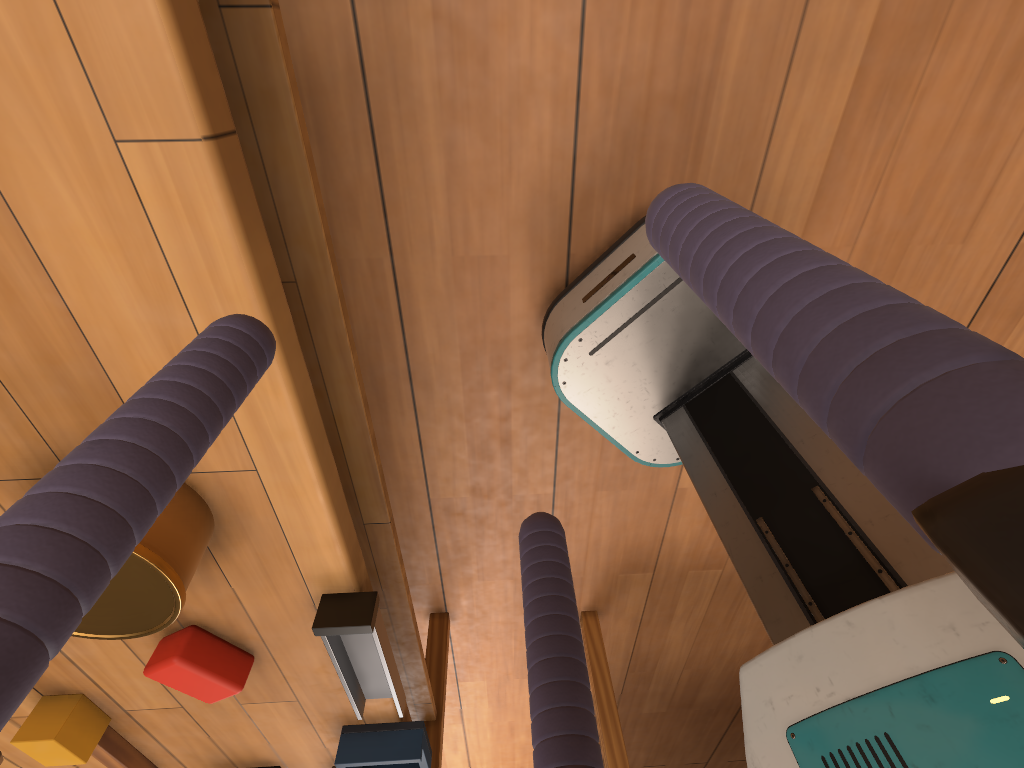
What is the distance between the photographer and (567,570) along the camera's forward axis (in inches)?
5.99

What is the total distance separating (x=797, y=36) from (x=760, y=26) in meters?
0.079

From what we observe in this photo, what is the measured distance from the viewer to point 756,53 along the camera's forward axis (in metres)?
0.914

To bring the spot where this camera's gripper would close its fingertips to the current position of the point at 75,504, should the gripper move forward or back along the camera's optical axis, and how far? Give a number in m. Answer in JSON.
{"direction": "back", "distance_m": 0.072}

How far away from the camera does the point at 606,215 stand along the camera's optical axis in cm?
107.3

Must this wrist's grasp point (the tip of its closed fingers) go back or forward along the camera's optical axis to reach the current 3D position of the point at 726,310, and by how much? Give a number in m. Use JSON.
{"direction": "back", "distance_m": 0.068}

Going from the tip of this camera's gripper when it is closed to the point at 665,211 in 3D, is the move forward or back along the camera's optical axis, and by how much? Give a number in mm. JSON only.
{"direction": "back", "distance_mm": 41}

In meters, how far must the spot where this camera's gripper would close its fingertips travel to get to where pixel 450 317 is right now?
1.080

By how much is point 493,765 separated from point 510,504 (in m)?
2.371

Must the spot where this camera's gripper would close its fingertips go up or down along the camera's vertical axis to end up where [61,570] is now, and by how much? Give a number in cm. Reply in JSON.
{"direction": "down", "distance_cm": 2.7}

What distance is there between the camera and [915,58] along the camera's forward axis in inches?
36.67

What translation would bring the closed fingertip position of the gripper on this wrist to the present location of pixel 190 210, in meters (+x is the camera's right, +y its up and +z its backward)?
(-0.221, 0.121, -0.191)

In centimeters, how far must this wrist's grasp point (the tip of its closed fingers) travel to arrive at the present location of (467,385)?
118.1

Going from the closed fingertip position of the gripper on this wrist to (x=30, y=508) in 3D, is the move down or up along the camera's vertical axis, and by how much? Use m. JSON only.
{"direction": "down", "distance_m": 0.020}

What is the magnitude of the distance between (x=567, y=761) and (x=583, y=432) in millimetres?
1343

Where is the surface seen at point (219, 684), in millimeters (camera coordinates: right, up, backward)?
(-381, -392, -609)

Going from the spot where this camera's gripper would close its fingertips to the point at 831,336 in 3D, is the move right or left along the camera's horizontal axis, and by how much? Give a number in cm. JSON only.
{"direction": "right", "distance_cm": 4.3}

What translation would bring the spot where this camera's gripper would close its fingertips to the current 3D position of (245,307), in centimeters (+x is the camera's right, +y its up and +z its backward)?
(-20.6, 5.9, -23.3)

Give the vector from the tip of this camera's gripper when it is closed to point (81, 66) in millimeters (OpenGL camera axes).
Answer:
(-253, 190, -142)

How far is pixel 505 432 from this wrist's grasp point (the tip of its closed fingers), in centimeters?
128.7
